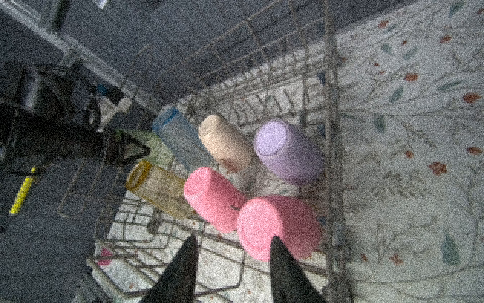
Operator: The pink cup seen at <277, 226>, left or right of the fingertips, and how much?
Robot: 46 mm to the right
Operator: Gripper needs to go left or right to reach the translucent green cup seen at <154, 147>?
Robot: Left
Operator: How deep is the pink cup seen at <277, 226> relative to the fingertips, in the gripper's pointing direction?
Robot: 56 mm
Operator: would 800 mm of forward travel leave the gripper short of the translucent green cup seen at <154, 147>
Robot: No
